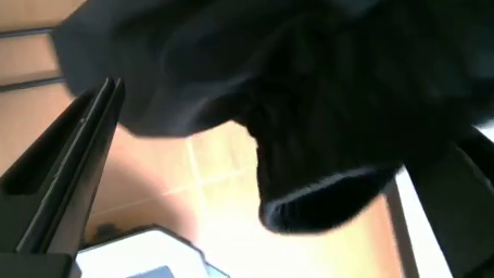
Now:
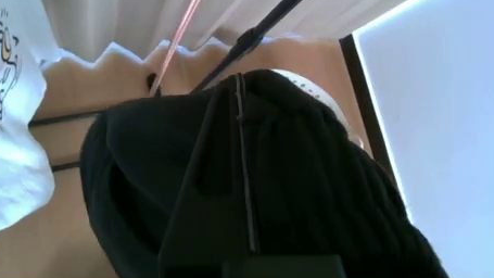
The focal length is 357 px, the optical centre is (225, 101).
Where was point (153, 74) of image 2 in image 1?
out of view
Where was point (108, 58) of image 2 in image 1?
out of view
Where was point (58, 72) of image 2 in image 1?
out of view
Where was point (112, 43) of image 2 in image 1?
out of view
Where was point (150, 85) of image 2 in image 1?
hidden
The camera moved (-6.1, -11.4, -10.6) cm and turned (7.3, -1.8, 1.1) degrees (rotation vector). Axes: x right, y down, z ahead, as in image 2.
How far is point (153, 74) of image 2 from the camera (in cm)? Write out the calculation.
Same point in image 1: out of view, so can't triangulate
Depth by eye ≈ 140.9 cm
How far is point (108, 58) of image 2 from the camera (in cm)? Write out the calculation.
Same point in image 1: out of view, so can't triangulate
Depth by eye ≈ 136.2 cm
